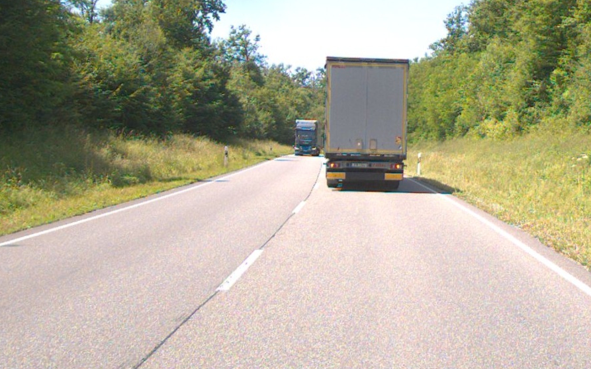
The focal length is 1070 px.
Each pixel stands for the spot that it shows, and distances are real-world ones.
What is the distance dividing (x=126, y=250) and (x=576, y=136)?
33.3 m

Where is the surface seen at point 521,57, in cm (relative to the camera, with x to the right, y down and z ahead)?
(1549, -830, 7228)

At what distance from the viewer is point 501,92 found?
7255 cm

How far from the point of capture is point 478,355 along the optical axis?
7.82 metres

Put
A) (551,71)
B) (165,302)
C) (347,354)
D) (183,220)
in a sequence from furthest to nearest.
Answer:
(551,71)
(183,220)
(165,302)
(347,354)

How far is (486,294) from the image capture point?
10880 mm

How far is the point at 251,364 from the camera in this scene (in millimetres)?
7512

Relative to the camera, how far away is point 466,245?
638 inches

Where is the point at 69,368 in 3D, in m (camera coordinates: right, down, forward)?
(-1.51, 1.18, 7.54)

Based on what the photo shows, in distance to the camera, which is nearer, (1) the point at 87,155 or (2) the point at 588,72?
(1) the point at 87,155

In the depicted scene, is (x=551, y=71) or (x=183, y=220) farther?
(x=551, y=71)

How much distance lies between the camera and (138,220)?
21093mm

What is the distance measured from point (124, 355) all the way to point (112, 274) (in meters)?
4.88

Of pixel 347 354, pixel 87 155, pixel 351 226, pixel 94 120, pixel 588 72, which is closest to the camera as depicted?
pixel 347 354

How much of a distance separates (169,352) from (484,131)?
233ft

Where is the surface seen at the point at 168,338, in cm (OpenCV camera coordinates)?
(-98, 115, 862)

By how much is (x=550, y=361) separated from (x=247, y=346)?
2.26 meters

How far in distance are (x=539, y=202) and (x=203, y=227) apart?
38.2 ft

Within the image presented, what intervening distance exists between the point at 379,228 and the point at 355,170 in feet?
46.7

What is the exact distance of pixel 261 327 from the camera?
353 inches

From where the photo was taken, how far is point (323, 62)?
1281 inches

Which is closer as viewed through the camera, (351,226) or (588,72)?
(351,226)

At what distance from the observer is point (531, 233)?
60.6 feet
